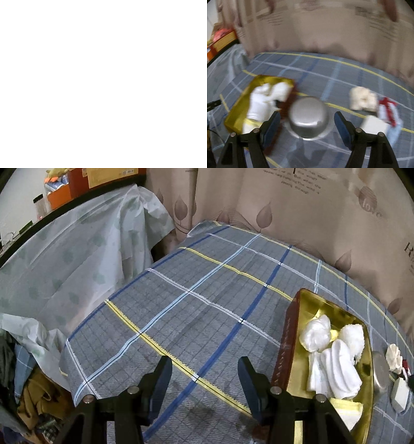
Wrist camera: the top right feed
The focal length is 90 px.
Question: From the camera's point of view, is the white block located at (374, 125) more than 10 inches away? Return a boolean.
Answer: False

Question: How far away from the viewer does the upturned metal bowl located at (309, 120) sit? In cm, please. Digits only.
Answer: 18.1

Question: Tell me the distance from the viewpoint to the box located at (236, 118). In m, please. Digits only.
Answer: 0.208

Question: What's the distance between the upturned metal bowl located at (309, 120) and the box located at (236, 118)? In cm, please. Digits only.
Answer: 26.1

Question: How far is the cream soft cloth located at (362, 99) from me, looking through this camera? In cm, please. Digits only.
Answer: 22.1

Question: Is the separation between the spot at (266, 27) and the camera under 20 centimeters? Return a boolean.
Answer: False

